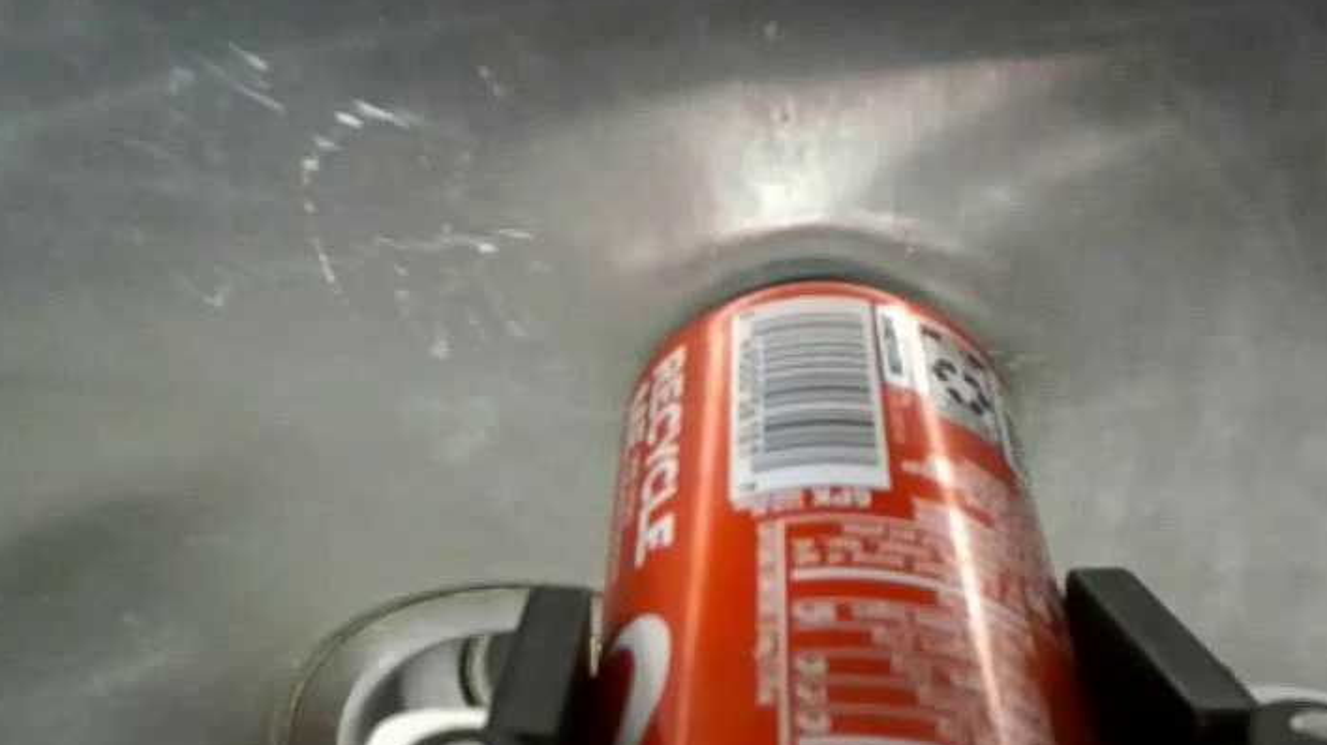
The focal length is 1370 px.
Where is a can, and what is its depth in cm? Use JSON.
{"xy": [847, 744], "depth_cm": 12.4}
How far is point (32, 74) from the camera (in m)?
0.186
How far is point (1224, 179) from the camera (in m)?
0.176
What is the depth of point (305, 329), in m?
0.209
